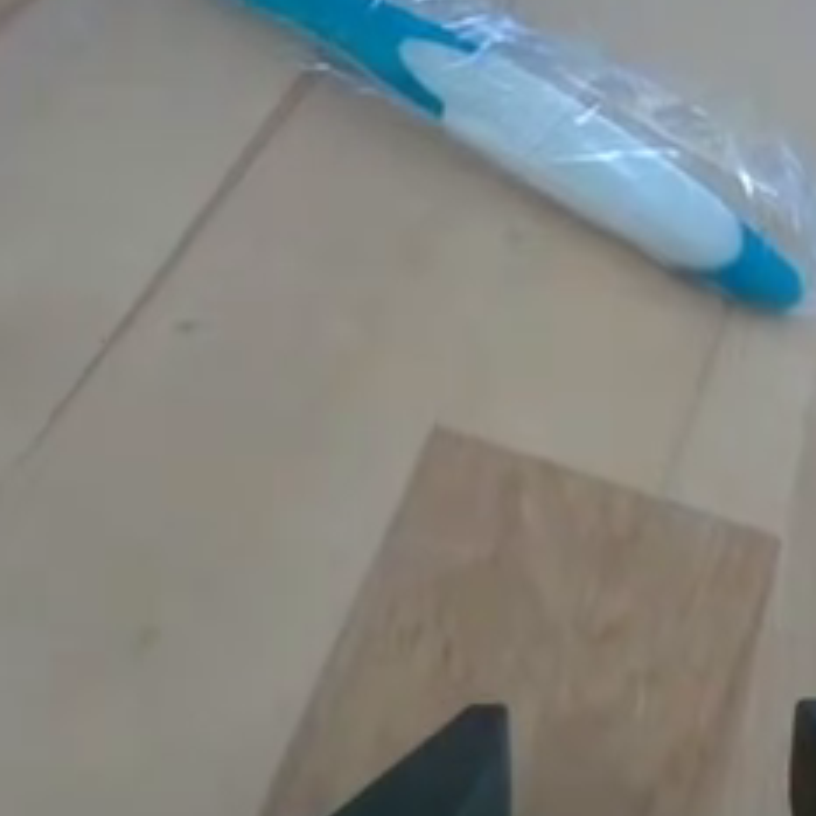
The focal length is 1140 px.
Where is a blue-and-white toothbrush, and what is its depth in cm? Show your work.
Position in the image: (495, 103)
Endpoints: (444, 128), (493, 47)
Apparent span = sqrt((493 - 444)^2 + (128 - 47)^2) = 95 px
Physical span ≈ 1.5 cm
Depth = focal length * physical span / apparent span = 1140 * 1.5 / 95 = 18.0 cm
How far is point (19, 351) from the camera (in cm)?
14.1
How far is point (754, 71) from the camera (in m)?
0.20
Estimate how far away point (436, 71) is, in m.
0.17
